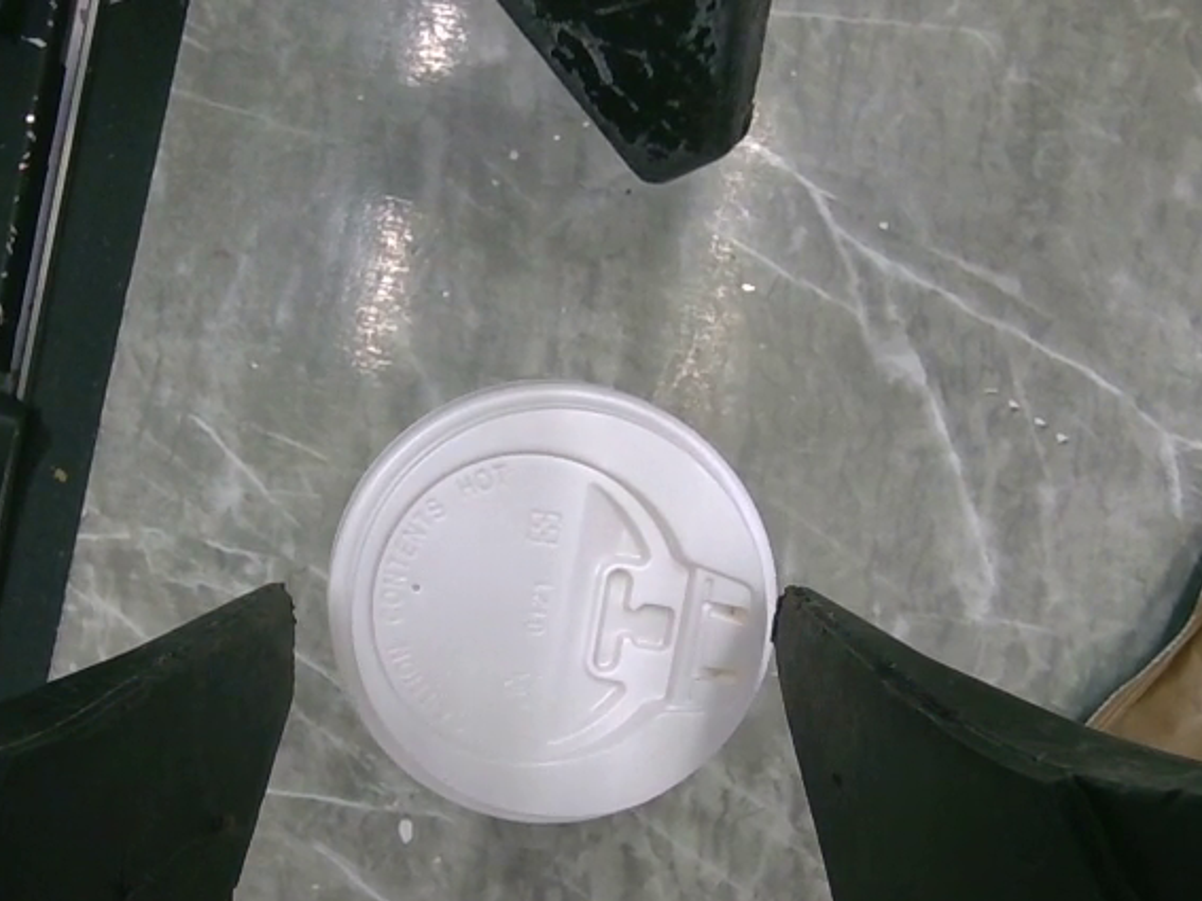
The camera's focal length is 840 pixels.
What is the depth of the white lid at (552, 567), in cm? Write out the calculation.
Actual size ≈ 8.3 cm
Edge pixels: (552, 384), (552, 821)
Size in pixels = 821 - 384 = 437 px
Distance from the camera = focal length × actual size / size in pixels = 840 × 8.3 / 437 = 16.0 cm
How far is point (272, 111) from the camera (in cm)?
27.8
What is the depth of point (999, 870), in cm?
7.4
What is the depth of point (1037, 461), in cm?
28.3
